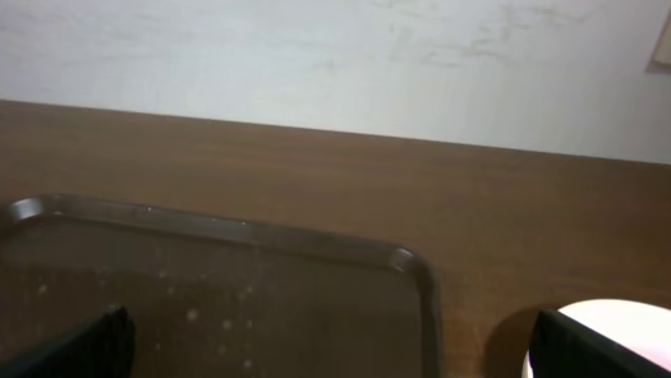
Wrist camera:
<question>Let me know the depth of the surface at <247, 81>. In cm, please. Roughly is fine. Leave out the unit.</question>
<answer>61</answer>
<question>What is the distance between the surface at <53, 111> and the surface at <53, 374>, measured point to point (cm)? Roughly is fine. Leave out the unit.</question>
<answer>71</answer>
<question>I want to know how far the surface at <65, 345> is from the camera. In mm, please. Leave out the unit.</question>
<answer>73</answer>
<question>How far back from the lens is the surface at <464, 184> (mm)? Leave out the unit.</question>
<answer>516</answer>
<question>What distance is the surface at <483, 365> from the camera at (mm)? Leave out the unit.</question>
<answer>292</answer>
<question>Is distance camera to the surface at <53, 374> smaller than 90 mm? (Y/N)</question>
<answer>Y.</answer>
